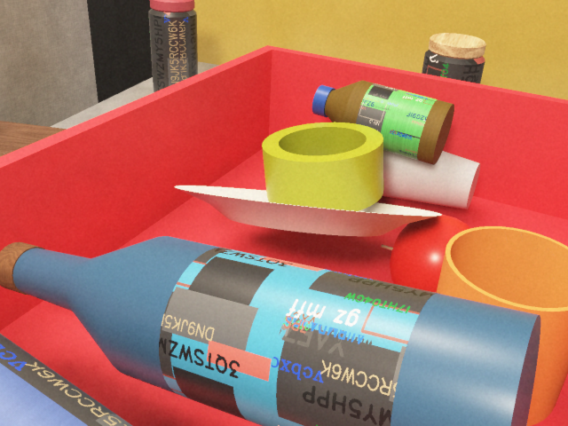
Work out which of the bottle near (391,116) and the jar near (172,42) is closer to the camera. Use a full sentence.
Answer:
Measured from the camera, the closer of the bottle near (391,116) and the jar near (172,42) is the bottle.
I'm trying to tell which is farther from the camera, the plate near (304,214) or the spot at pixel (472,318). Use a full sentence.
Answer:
Of the plate near (304,214) and the spot at pixel (472,318), the more distant from the viewpoint is the plate near (304,214).
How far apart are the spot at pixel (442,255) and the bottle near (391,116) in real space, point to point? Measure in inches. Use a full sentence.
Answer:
The 3D distance between the spot at pixel (442,255) and the bottle near (391,116) comes to 6.6 in.
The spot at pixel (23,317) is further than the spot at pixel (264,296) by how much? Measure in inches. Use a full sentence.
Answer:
Measured from the camera, the spot at pixel (23,317) sits behind the spot at pixel (264,296) by 7.2 in.
